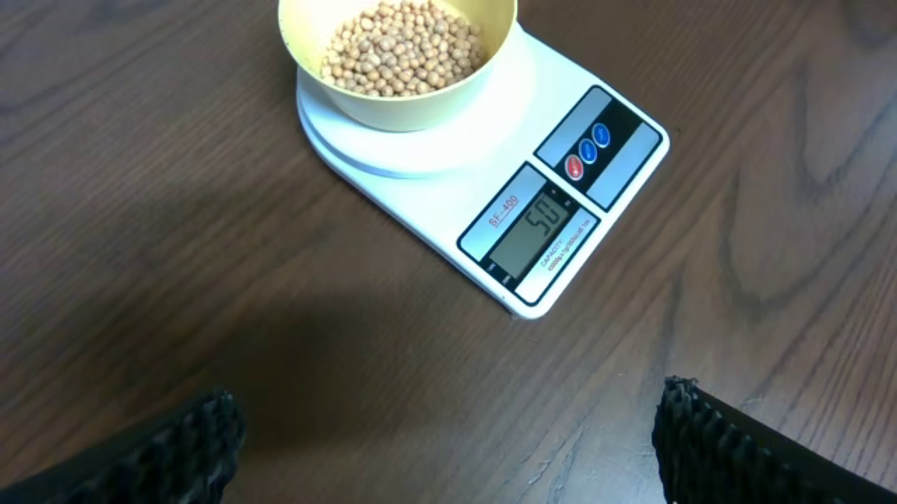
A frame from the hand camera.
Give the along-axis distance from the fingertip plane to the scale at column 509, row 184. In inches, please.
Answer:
Approx. 7.1 in
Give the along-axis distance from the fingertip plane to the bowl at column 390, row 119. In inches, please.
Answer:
Approx. 6.5 in
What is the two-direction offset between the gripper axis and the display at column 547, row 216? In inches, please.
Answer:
Right 2.1 in, down 0.9 in
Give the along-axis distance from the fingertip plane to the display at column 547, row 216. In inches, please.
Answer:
Approx. 6.7 in
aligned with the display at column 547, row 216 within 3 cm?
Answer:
No
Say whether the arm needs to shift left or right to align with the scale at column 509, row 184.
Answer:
Right
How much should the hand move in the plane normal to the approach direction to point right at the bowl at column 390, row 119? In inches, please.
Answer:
Left 1.2 in, up 1.2 in
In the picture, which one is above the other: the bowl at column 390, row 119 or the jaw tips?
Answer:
The bowl at column 390, row 119
